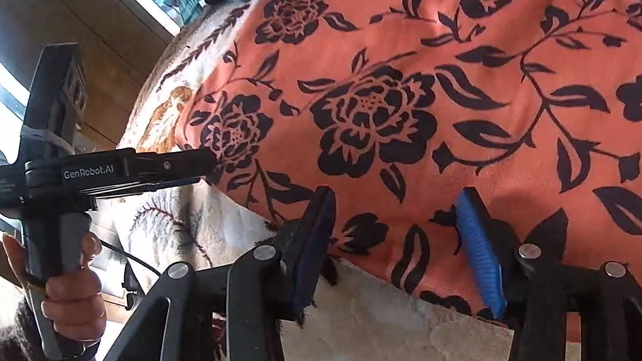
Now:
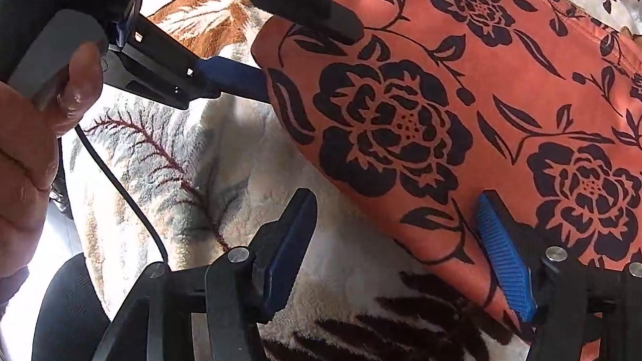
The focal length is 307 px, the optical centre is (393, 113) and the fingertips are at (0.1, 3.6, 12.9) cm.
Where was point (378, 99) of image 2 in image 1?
[221, 132]
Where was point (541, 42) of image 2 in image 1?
[347, 9]
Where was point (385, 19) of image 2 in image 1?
[227, 76]
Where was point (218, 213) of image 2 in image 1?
[194, 231]
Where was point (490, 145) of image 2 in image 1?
[286, 117]
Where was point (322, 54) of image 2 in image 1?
[200, 123]
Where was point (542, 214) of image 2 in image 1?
[325, 144]
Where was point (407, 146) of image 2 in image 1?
[237, 147]
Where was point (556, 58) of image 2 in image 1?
[362, 13]
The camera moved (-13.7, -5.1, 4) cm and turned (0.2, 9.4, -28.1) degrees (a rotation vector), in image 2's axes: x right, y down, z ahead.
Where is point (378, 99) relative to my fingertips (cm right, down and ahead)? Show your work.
Same point in image 1: (221, 132)
Lens distortion: too large to triangulate
Depth by eye ≈ 14.2 cm
Right of the camera = (x − centre x) × depth / focal length = (378 − 393) × 14.2 / 307 = -0.7 cm
Down from the camera = (y − centre y) × depth / focal length = (99 − 113) × 14.2 / 307 = -0.6 cm
Offset = (right, down, depth) − fingertips = (-0.7, -0.6, 14.2) − (0.1, 3.6, 12.9) = (-0.8, -4.2, 1.3) cm
Between the fingers? no
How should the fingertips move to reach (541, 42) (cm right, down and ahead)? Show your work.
Same point in image 1: (347, 9)
Lens distortion: too large to triangulate
Depth by eye ≈ 19.6 cm
Right of the camera ≈ 10.5 cm
Down from the camera ≈ -5.0 cm
Offset = (right, down, depth) − fingertips = (10.5, -5.0, 19.6) − (0.1, 3.6, 12.9) = (10.4, -8.6, 6.7) cm
Between the fingers? no
